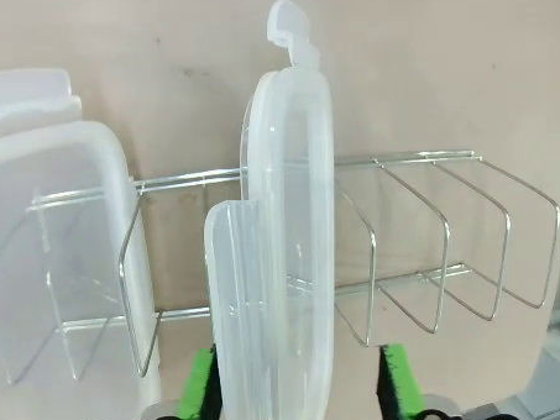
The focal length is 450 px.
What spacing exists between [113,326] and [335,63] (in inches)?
8.43

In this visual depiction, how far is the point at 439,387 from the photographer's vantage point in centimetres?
31.2

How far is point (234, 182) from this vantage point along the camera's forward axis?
10.18 inches

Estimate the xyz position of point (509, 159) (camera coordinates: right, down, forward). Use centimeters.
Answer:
(15.1, -3.4, 26.9)

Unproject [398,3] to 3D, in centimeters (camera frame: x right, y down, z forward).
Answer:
(7.0, -12.1, 24.0)

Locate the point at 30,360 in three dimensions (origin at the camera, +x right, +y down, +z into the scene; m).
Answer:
(-0.177, 0.105, 0.274)

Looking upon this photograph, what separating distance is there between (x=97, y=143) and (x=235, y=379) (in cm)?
16.9

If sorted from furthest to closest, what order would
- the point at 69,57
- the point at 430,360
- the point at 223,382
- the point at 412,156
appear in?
1. the point at 430,360
2. the point at 412,156
3. the point at 69,57
4. the point at 223,382

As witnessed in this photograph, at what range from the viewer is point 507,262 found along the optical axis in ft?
0.947

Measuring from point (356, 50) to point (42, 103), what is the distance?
184mm

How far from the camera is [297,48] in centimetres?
23.3

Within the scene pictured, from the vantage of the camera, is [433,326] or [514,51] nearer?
[514,51]

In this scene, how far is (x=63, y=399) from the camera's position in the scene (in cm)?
28.5

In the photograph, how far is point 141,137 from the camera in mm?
248

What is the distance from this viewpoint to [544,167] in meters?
0.272

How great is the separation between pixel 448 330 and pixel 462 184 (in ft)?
0.344

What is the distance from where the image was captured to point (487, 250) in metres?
0.284

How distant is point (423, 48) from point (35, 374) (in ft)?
1.113

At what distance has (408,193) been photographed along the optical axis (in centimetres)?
27.0

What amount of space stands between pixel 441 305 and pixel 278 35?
0.193 metres

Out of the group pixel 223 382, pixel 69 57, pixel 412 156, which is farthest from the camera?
pixel 412 156

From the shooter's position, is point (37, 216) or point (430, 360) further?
point (430, 360)
